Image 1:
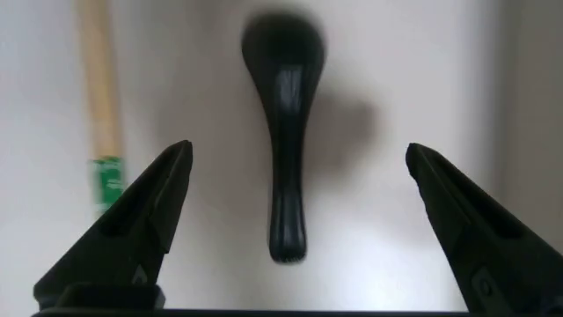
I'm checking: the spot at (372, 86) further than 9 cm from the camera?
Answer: Yes
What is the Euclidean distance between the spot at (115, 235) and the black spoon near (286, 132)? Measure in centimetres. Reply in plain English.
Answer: Straight-line distance, the spot at (115, 235) to the black spoon near (286, 132): 9.9 cm.
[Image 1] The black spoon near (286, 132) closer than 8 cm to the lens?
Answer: No
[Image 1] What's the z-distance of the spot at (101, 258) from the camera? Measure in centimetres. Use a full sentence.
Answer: In camera coordinates, the spot at (101, 258) has a depth of 6.8 cm.
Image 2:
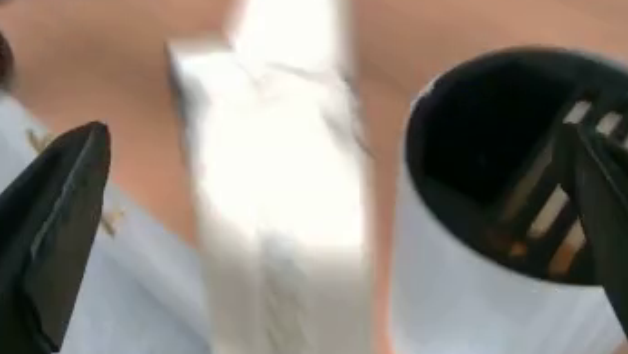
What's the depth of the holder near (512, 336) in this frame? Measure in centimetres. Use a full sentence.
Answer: From the lens, the holder near (512, 336) is about 29.0 cm away.
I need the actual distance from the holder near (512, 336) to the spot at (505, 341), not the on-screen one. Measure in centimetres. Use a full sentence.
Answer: Between the holder near (512, 336) and the spot at (505, 341), the distance is 1.0 cm.
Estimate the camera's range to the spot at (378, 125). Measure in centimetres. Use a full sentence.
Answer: The z-distance from the camera to the spot at (378, 125) is 58.4 cm.
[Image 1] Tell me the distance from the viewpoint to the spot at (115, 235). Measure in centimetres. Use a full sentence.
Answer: In camera coordinates, the spot at (115, 235) has a depth of 7.6 cm.
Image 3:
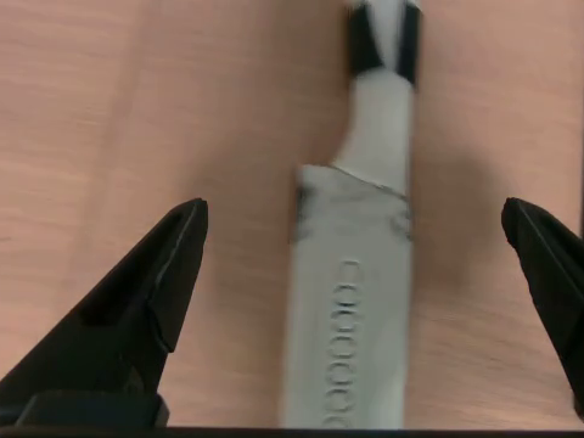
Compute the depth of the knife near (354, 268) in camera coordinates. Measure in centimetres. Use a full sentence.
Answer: Relative to the camera, the knife near (354, 268) sits at a depth of 15.4 cm.
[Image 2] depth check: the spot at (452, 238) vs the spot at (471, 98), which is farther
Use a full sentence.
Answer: Depth comparison of the spot at (452, 238) and the spot at (471, 98): the farther is the spot at (471, 98).
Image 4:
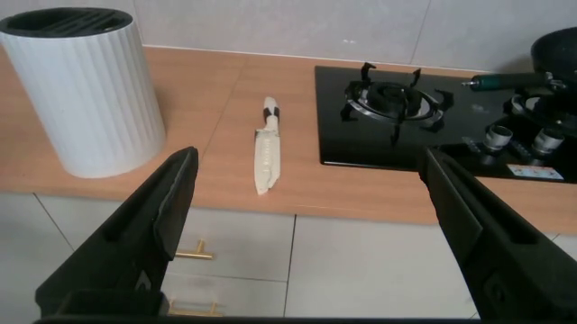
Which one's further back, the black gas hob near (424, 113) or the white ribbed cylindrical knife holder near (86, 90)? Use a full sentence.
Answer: When the black gas hob near (424, 113) and the white ribbed cylindrical knife holder near (86, 90) are compared by camera distance, the farther is the black gas hob.
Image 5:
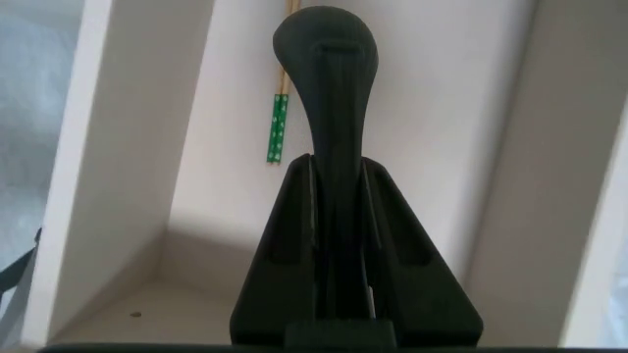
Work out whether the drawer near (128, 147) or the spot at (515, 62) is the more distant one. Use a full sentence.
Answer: Out of the drawer near (128, 147) and the spot at (515, 62), the one further from the camera is the spot at (515, 62).
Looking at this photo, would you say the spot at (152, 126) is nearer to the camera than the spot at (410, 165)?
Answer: Yes
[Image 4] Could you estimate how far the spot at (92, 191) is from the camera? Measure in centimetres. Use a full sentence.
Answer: Looking through the camera, the spot at (92, 191) is about 42.3 cm away.
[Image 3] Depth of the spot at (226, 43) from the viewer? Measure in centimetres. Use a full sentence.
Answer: The spot at (226, 43) lies at roughly 19.4 cm from the camera.
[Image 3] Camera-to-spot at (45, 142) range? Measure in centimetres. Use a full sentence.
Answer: The spot at (45, 142) lies at roughly 18.5 cm from the camera.
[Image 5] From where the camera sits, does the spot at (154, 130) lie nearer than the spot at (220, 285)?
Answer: Yes
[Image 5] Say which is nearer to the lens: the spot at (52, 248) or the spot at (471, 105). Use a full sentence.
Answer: Weighing the spot at (52, 248) against the spot at (471, 105) for camera distance, the nearer is the spot at (52, 248).
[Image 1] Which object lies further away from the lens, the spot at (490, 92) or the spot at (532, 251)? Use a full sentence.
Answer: Of the pair the spot at (490, 92) and the spot at (532, 251), the one farther out is the spot at (490, 92).
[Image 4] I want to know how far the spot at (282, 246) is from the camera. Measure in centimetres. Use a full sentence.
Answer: The camera's distance to the spot at (282, 246) comes out to 54.8 cm.
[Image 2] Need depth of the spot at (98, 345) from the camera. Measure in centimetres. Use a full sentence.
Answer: The range from the camera to the spot at (98, 345) is 139.3 cm.
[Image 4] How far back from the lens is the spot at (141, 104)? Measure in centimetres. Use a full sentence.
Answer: Relative to the camera, the spot at (141, 104) sits at a depth of 41.8 cm.
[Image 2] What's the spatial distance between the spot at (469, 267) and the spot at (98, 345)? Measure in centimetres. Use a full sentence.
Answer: The estimated distance from the spot at (98, 345) to the spot at (469, 267) is 131.2 cm.
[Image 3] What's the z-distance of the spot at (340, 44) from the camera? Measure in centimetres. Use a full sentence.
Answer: The camera is separated from the spot at (340, 44) by 19.1 cm.
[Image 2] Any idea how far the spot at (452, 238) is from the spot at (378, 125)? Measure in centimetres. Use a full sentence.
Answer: The spot at (378, 125) lies at a distance from the spot at (452, 238) of about 32.1 cm.
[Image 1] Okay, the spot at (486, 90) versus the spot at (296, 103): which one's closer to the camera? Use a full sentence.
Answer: For the spot at (486, 90) versus the spot at (296, 103), closer to the camera is the spot at (296, 103).
